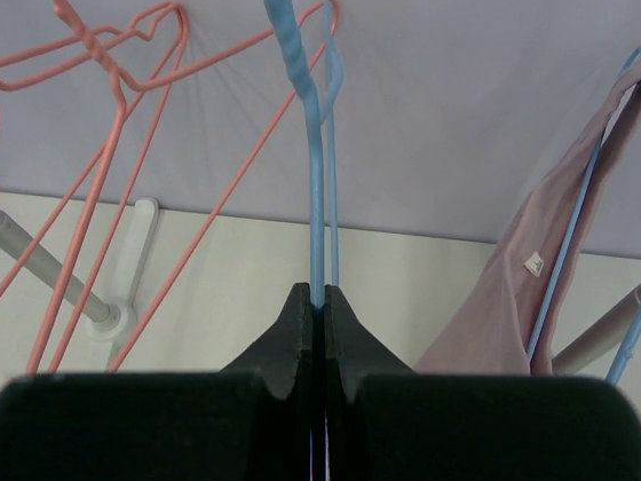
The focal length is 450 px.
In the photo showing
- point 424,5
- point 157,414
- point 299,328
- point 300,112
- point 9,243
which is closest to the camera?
point 157,414

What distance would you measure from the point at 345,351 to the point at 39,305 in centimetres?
64.8

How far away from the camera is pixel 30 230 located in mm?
666

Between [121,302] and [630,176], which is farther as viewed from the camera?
[121,302]

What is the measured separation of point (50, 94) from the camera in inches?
19.29

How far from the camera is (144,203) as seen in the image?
0.648 metres

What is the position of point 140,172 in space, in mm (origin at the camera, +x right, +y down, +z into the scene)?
(-243, -92, 602)

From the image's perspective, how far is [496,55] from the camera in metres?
0.366

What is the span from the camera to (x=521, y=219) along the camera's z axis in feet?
0.944

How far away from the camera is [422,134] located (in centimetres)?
45.8

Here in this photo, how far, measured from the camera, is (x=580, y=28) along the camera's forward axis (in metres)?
0.334

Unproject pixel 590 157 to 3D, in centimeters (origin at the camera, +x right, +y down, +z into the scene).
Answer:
(17.6, -5.4, 28.8)

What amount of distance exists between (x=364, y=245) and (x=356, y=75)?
27.5 centimetres

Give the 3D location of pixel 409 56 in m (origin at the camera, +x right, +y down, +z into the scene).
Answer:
(0.076, -0.157, 0.380)

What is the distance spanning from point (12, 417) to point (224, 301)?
0.577 meters

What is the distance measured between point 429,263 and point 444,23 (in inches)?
13.19

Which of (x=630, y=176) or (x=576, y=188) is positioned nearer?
(x=576, y=188)

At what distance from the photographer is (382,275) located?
604 millimetres

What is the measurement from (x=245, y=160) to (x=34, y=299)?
355 millimetres

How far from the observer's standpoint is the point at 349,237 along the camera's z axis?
63.7cm

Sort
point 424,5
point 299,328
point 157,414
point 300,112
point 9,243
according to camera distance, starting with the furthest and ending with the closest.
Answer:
point 300,112
point 9,243
point 424,5
point 299,328
point 157,414

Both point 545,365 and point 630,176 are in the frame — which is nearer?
point 545,365

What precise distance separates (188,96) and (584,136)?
0.363 metres
